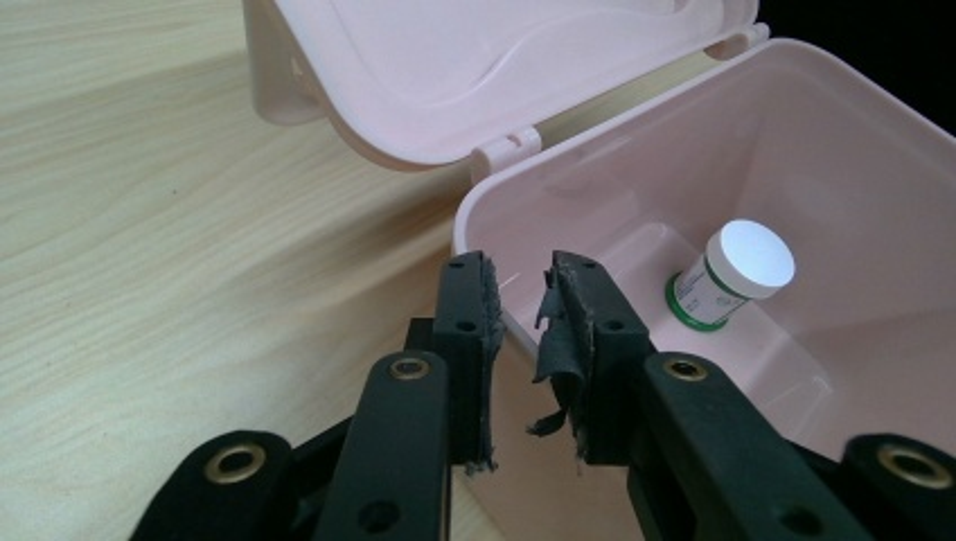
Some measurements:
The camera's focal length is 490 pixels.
> To bring the white latch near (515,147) toward the small white bottle near (738,273), should the gripper drag it rightward in the image?
yes
> Should a planner that only sees the left half of the picture be able to grasp the small white bottle near (738,273)?
no
> If a grayscale depth render shows close things white and distant things black, which would be blacker, the small white bottle near (738,273) or the white latch?
the small white bottle
